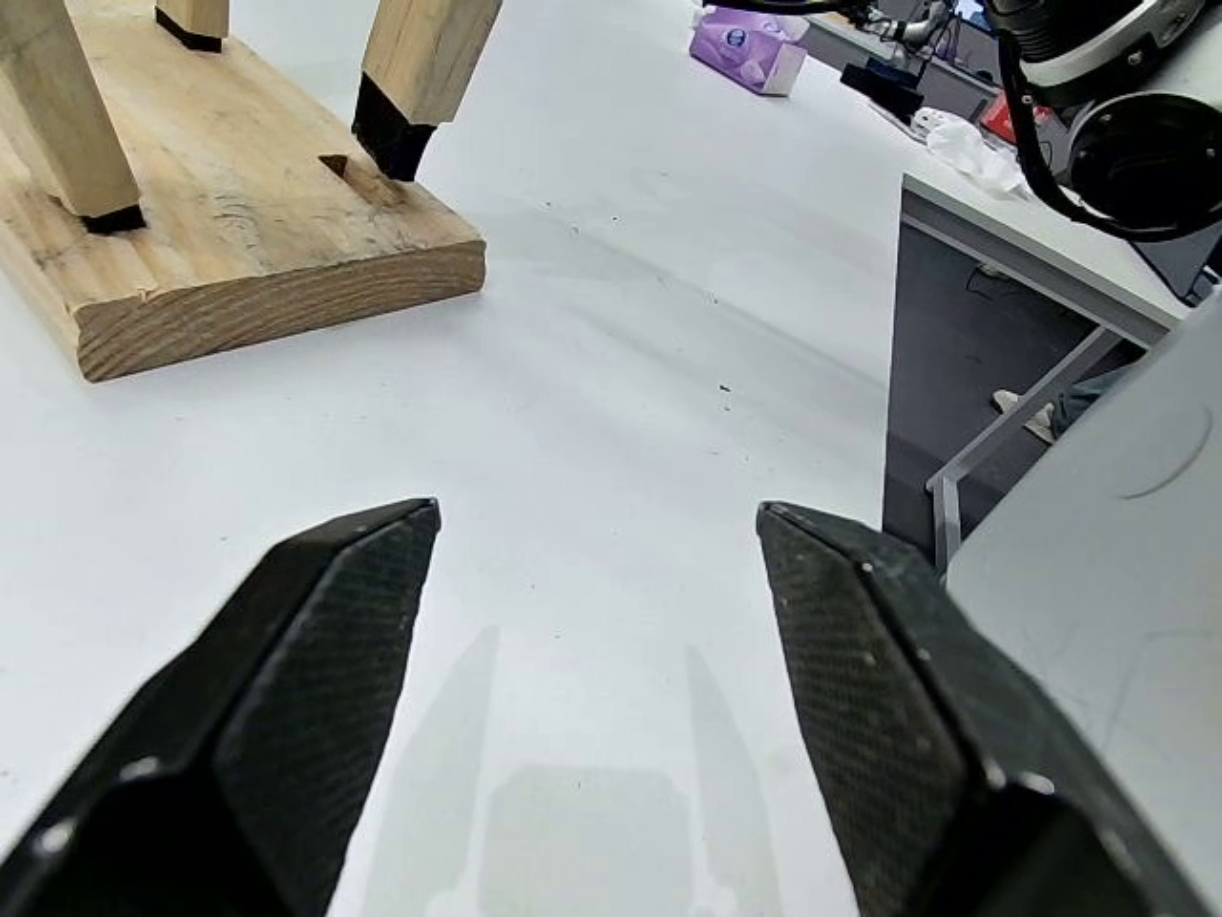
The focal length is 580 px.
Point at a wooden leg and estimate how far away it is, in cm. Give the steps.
Pixel: (426, 42)
Endpoints: (366, 56), (463, 96)
Apparent size = √((463 - 366)² + (96 - 56)²) = 105 px
Physical size ≈ 3.6 cm
Depth = focal length × physical size / apparent size = 580 × 3.6 / 105 = 19.9 cm
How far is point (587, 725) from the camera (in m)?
0.144
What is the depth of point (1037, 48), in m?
0.247
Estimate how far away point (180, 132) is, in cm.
21.0
